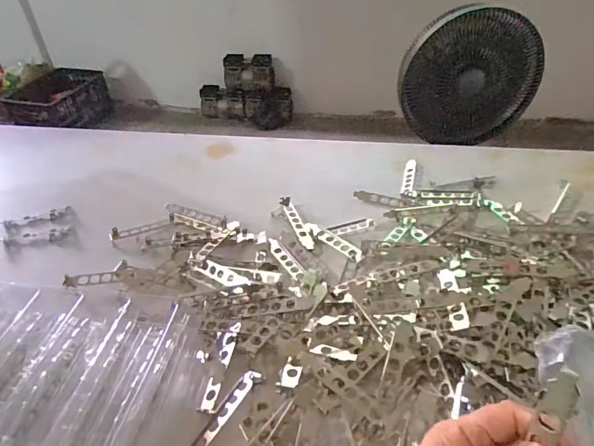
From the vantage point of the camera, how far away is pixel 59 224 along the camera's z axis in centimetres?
71.3

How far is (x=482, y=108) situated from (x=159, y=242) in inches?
36.22

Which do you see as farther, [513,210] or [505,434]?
[513,210]

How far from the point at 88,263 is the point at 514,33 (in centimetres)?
106.4

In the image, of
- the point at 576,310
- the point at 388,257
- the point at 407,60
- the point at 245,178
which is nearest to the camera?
the point at 576,310

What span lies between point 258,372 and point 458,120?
0.956 meters

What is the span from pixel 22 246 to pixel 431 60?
99.0 centimetres

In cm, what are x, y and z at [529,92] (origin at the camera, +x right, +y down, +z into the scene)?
(60.1, -33.8, 109.6)

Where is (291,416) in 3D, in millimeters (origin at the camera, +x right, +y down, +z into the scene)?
(-5, 191, 419)

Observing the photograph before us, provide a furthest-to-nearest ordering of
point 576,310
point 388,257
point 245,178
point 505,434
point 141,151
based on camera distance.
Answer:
1. point 141,151
2. point 245,178
3. point 388,257
4. point 576,310
5. point 505,434

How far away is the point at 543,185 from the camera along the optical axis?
735 millimetres

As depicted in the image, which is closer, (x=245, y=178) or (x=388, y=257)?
(x=388, y=257)

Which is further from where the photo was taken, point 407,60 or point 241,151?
point 407,60

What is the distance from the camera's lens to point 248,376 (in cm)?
45.4

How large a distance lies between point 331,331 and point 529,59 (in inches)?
36.85

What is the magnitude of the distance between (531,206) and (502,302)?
25.5 cm

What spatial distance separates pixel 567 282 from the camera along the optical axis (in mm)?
533

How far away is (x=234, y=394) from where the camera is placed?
447mm

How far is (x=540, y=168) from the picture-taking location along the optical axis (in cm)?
79.3

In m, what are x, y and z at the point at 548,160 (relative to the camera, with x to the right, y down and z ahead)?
(0.488, -0.122, 0.823)

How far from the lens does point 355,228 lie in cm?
66.3

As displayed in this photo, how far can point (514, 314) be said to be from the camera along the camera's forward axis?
0.487 metres

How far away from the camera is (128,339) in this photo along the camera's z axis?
0.442 metres
